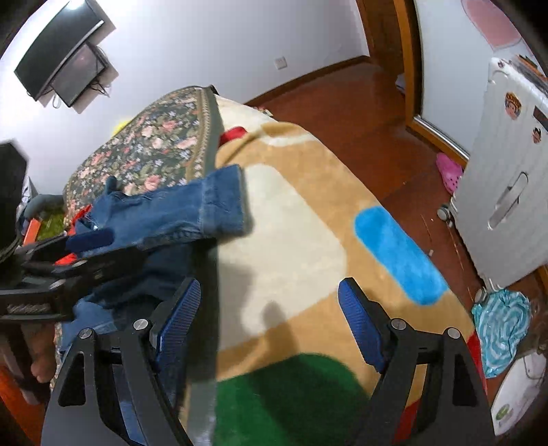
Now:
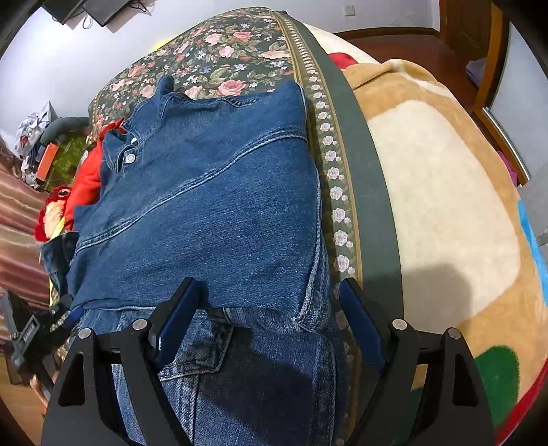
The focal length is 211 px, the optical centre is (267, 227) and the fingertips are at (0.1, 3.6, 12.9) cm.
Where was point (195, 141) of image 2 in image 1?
[127, 230]
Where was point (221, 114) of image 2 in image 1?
[142, 208]
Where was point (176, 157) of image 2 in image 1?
[117, 243]
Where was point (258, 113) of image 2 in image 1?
[157, 207]
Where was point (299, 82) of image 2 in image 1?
[188, 173]
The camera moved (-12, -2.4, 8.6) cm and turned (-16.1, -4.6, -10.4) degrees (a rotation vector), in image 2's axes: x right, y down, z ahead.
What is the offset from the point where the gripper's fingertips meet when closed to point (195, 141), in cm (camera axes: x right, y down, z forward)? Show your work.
Same point in image 1: (127, 230)
Lens distortion: too large to triangulate
Depth by eye ≈ 21.3 cm
Right of the camera ≈ -8.1 cm
Down from the camera ≈ -9.6 cm
From the fingertips = (right, down, depth) − fingertips = (-8.1, -9.6, 21.3) − (0.1, 3.6, 12.9) = (-8.2, -13.2, 8.4) cm
Between the fingers? no
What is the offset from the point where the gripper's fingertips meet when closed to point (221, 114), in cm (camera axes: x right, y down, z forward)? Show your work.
Same point in image 1: (142, 208)
Lens distortion: too large to triangulate
Depth by eye ≈ 22.6 cm
Right of the camera ≈ -5.6 cm
Down from the camera ≈ -13.7 cm
From the fingertips = (right, down, depth) − fingertips = (-5.6, -13.7, 22.6) − (0.1, 3.6, 12.9) = (-5.7, -17.3, 9.7) cm
Between the fingers? no
